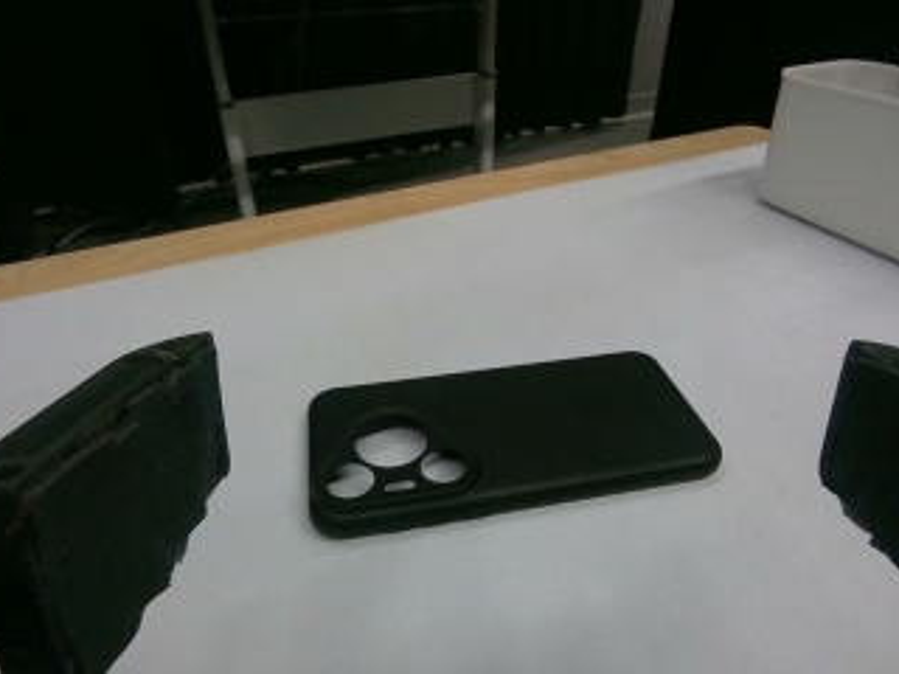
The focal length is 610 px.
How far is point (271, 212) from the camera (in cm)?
192.6
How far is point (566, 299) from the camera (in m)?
0.357
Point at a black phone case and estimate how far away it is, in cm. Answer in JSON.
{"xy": [509, 436], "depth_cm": 24.8}
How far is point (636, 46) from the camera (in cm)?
262.4
